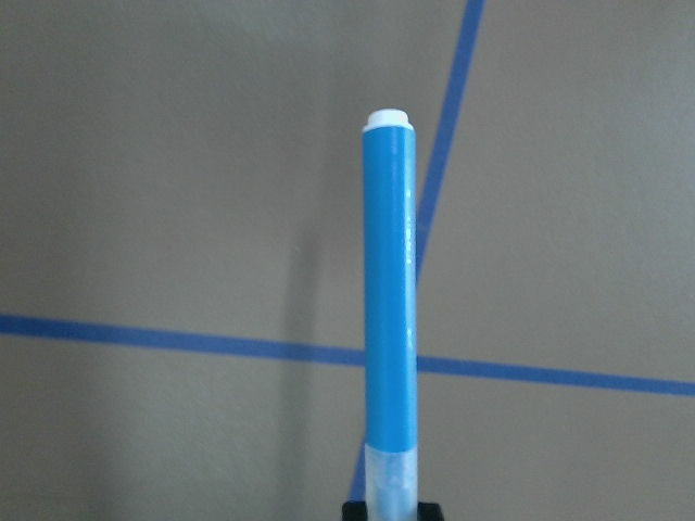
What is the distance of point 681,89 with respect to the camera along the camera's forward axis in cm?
33.3

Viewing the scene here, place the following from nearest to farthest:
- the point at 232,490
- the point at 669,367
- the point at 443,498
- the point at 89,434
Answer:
the point at 89,434
the point at 232,490
the point at 443,498
the point at 669,367

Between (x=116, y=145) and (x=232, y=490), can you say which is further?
(x=232, y=490)

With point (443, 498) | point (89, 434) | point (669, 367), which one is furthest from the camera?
point (669, 367)

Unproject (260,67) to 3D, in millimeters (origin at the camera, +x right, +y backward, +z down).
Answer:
(-47, -274, -105)

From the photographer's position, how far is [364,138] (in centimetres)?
14.4

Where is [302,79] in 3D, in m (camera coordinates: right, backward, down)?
(-0.024, -0.280, -0.100)

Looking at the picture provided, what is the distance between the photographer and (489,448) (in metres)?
0.34

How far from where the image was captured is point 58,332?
27.1 centimetres

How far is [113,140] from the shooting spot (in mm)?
264

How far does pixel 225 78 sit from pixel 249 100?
0.02 metres

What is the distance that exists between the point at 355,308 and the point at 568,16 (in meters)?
0.22

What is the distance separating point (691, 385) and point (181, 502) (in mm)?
364

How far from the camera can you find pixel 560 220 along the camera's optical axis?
0.33 meters

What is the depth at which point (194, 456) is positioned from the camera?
297mm

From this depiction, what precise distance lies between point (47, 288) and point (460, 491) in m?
0.28

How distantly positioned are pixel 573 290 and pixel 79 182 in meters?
0.31

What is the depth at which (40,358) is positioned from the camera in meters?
0.27

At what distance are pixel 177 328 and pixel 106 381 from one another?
0.05 meters

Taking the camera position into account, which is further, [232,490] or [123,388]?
[232,490]

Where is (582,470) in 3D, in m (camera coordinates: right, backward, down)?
(0.169, -0.359, 0.151)

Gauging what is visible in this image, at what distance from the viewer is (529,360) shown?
33.4 centimetres

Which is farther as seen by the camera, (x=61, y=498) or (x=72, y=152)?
(x=61, y=498)
